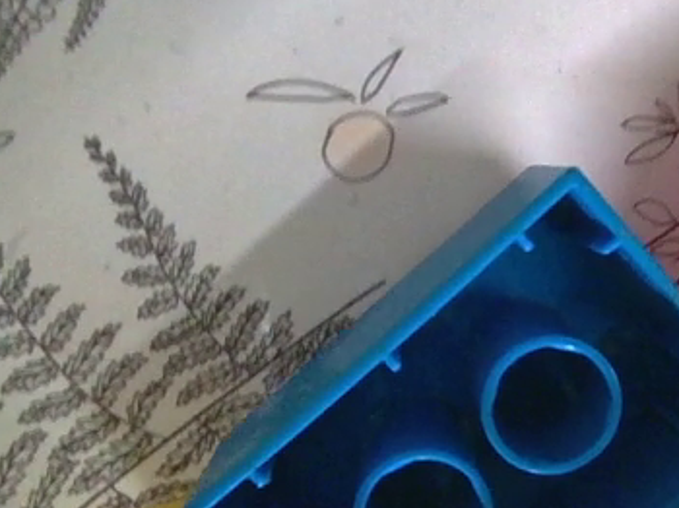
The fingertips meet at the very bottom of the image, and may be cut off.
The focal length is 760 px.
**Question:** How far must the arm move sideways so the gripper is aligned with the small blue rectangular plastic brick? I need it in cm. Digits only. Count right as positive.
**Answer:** +1.0

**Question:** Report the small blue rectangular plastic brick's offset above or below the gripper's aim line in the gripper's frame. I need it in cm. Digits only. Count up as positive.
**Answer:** +1.6

